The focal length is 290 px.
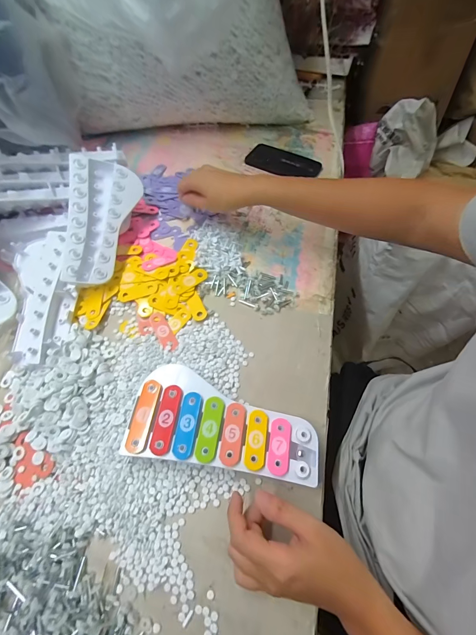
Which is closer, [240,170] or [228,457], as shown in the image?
[228,457]

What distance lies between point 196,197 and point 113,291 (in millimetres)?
207

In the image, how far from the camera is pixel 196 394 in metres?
0.364

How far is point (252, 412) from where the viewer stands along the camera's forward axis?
0.353 metres

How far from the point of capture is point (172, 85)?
22.97 inches

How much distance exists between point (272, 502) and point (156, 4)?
651mm

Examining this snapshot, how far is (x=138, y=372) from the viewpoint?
1.349 feet

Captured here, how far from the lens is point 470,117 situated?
107.4cm

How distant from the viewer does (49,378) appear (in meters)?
0.387

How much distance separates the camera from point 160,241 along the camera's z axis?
548 mm

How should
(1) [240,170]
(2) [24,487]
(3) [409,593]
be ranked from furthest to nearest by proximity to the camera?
(1) [240,170] → (2) [24,487] → (3) [409,593]

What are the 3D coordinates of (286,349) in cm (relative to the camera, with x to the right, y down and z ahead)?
(7.2, 4.7, 43.1)

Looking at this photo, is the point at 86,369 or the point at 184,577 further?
the point at 86,369

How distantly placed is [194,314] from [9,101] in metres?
0.408

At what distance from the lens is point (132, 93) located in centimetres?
59.4

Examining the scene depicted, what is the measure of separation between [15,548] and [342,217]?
57.0 cm

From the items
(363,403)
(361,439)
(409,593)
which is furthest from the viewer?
(363,403)

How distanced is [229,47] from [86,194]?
407 millimetres

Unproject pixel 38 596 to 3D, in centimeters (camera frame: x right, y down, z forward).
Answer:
(-20.1, 28.0, 29.1)

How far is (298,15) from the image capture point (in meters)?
0.820

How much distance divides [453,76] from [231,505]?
1.425 m

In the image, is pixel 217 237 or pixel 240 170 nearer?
pixel 217 237

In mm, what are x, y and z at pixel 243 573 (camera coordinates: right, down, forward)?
(5, 251, 284)
